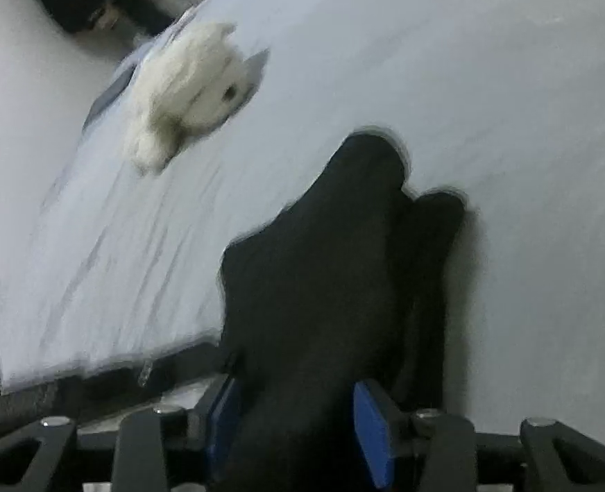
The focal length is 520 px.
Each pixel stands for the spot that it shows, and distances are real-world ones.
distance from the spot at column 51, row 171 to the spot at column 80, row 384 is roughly 2.166 metres
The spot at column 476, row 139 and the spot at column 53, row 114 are 2.301 metres apart.
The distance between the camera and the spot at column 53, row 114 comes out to 2.147 metres.
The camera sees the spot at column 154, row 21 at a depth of 2.508 metres.
